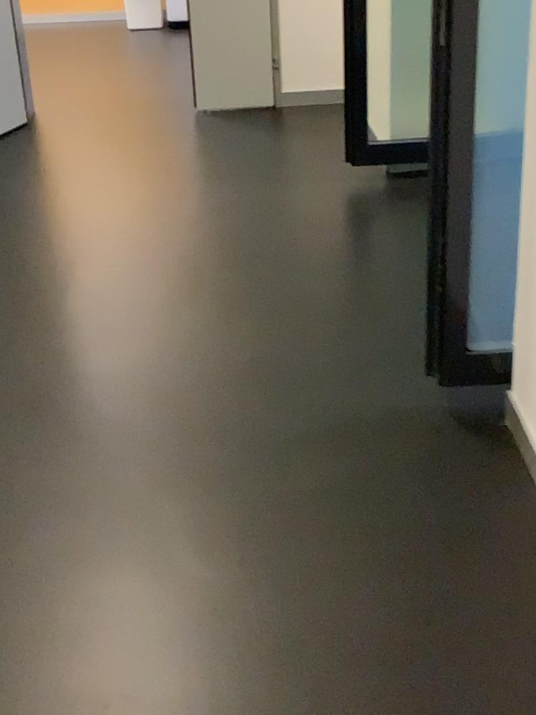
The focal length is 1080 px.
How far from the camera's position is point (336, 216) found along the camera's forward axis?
4.02m

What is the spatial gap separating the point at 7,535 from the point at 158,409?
59 centimetres

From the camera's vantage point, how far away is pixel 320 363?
117 inches

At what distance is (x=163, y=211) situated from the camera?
421 cm

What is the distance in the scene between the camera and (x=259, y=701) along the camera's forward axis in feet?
6.16

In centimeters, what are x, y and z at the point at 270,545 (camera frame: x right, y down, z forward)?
(0, 39, 227)

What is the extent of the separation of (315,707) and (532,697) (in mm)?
364

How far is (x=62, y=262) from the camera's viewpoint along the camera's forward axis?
3.79 metres

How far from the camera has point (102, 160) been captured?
4925 millimetres

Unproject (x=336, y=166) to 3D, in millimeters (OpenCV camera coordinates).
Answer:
(296, -835, 4646)

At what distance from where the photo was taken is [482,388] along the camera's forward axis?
2.63 meters

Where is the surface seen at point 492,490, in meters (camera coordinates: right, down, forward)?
(0.49, 0.29, 2.39)

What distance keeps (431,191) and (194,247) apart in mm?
1522

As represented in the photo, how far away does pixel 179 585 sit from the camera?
2.17 m

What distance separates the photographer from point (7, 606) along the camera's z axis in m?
2.14
